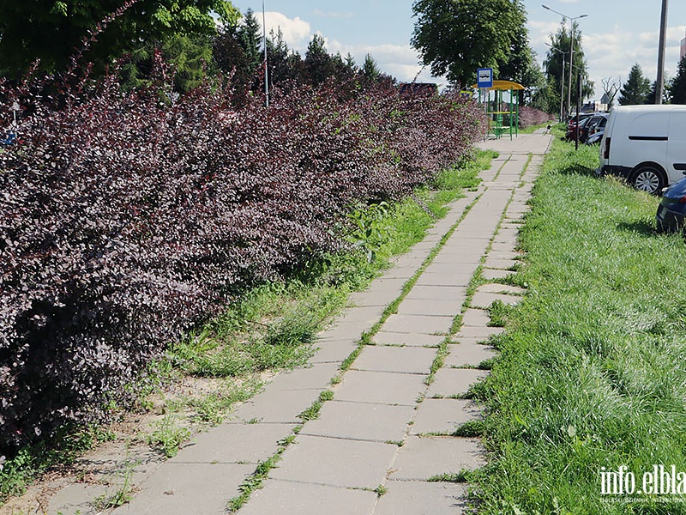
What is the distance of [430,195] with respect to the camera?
14.3 meters

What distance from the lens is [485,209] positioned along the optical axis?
12593 millimetres

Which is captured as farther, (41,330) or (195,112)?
(195,112)

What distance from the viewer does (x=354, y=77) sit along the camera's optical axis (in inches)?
505

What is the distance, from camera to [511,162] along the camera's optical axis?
21701 mm

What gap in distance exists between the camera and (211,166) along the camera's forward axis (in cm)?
573

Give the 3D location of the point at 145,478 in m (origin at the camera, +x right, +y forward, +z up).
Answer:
(-0.98, 3.54, -1.10)

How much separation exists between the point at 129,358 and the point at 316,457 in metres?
1.17

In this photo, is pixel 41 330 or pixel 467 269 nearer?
pixel 41 330

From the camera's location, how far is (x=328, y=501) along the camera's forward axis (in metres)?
3.24

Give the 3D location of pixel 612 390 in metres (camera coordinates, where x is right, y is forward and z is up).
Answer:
(1.55, 4.06, -0.77)

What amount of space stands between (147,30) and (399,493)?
1343 centimetres

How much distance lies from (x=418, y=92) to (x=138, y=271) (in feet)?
44.0

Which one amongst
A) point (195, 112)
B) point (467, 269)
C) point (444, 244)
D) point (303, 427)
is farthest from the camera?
point (444, 244)

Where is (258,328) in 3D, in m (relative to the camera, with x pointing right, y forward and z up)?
(-0.70, 5.91, -0.59)

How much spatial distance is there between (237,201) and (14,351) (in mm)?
2748

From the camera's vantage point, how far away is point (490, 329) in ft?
18.6

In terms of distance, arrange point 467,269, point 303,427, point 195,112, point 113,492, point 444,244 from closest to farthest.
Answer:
point 113,492 < point 303,427 < point 195,112 < point 467,269 < point 444,244

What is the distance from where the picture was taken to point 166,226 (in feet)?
14.5

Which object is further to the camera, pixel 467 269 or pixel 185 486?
pixel 467 269

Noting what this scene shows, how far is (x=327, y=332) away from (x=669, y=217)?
5982mm

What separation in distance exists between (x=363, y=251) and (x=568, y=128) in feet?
111

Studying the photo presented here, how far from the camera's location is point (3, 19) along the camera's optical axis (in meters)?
12.7
